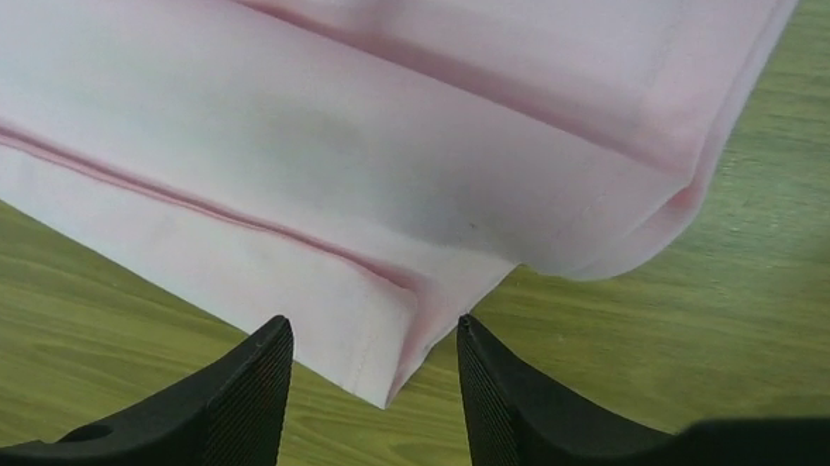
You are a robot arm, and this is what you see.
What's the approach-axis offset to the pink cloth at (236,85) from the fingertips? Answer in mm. 65 mm from the fingertips.
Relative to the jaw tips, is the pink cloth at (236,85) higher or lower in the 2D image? The pink cloth at (236,85) is higher in the 2D image.
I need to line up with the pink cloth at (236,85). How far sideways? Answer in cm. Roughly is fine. Just about 4 cm left.
